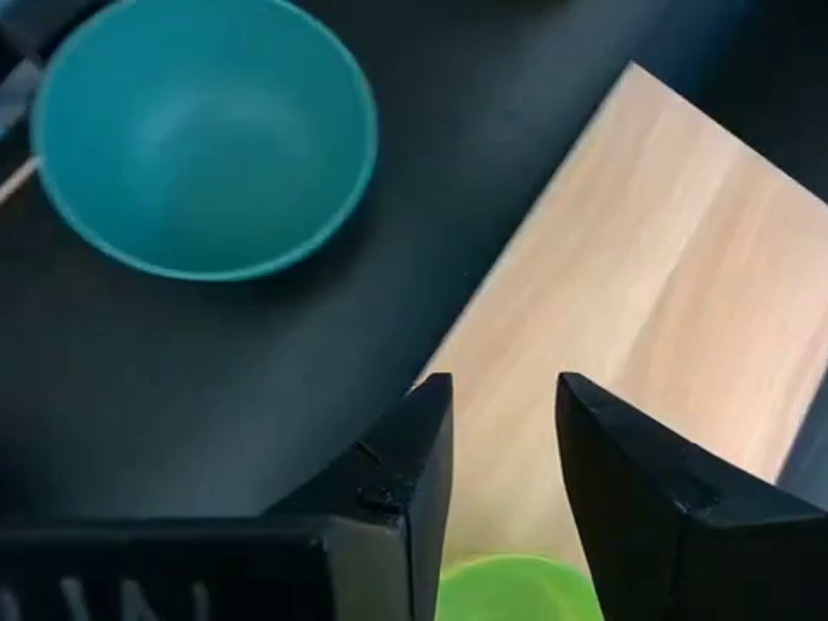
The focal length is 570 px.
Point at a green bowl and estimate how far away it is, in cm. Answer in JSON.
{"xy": [204, 114], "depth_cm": 31.5}
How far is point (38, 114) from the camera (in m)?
0.248
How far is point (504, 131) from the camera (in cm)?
37.0
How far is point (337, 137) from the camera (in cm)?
31.3
